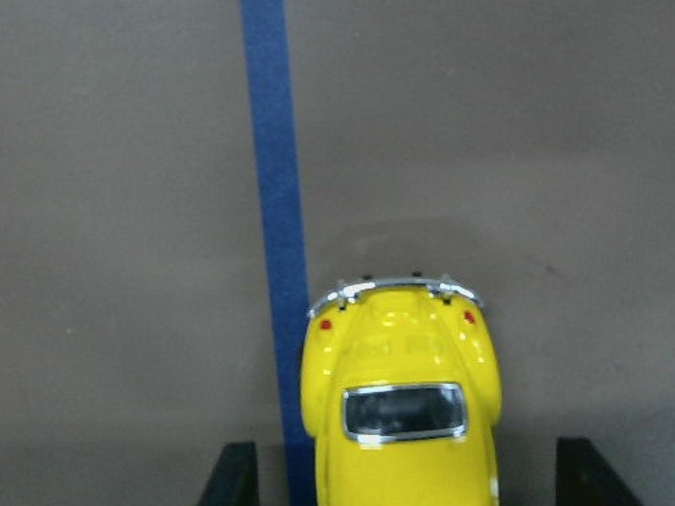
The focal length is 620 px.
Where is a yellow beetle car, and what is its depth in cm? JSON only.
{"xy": [401, 388], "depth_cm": 12.8}
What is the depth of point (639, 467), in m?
0.166
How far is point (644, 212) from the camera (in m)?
0.152
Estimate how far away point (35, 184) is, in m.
0.154
